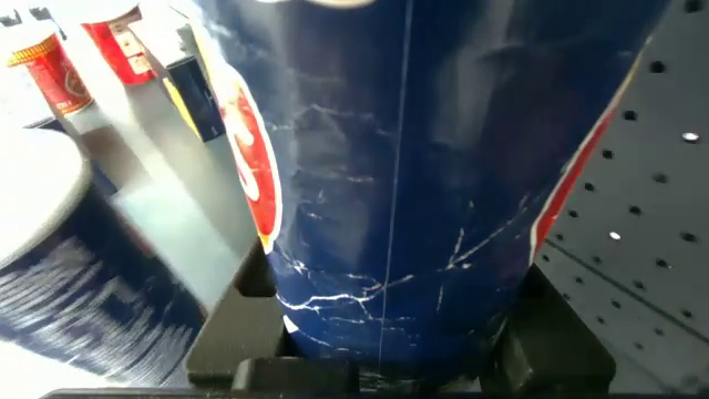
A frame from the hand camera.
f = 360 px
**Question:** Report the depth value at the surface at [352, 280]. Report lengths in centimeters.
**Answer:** 6.4cm.

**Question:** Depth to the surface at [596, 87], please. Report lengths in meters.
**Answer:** Looks like 0.048m.

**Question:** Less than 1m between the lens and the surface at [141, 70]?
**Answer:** yes

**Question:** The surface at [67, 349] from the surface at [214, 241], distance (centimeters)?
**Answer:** Around 22.9cm, point to point.

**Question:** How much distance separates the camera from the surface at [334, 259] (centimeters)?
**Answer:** Depth: 6.3cm.

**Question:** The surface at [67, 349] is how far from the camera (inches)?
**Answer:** I'd say 5.8in.

